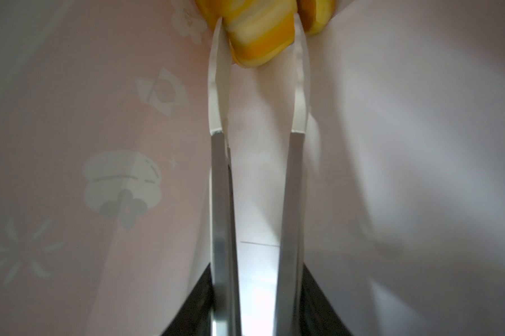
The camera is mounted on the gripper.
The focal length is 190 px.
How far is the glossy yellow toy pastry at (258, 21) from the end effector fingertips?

The fingertips are 15.5 centimeters from the glossy yellow toy pastry at (258, 21).

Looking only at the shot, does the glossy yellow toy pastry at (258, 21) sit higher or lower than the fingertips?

In the shot, the glossy yellow toy pastry at (258, 21) appears higher than the fingertips.

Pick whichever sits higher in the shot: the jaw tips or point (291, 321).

In the shot, the jaw tips appear higher than point (291, 321).

